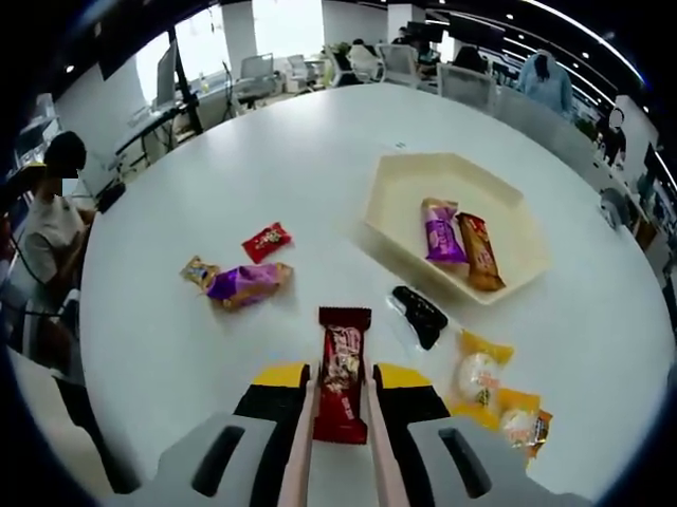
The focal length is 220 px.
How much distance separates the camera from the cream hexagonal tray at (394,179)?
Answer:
Close to 0.246 m.
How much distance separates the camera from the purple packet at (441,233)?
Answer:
Close to 0.182 m.
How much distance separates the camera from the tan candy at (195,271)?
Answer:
Close to 0.185 m.
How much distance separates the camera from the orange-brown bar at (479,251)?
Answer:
Close to 0.172 m.
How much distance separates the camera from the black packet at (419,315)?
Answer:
Close to 0.158 m.
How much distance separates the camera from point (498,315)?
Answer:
Close to 0.156 m.
